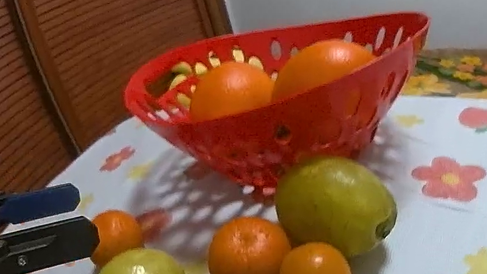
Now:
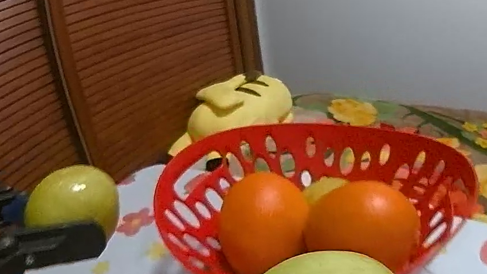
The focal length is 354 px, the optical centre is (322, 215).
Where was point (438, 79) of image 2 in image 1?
hidden
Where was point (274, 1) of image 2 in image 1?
out of view
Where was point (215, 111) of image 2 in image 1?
hidden
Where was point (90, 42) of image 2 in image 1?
[62, 29]
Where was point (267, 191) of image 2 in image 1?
[234, 75]
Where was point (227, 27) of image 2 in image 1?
[194, 2]
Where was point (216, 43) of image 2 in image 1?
[185, 17]
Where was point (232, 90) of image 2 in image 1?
hidden
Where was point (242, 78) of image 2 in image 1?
hidden
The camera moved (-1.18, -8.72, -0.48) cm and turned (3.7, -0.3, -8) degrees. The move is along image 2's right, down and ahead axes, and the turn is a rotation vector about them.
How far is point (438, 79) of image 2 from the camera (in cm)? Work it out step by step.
Same point in image 1: hidden, so can't triangulate
Estimated depth ≈ 187.6 cm
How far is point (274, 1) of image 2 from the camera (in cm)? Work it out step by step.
Same point in image 1: out of view, so can't triangulate
Estimated depth ≈ 194.0 cm
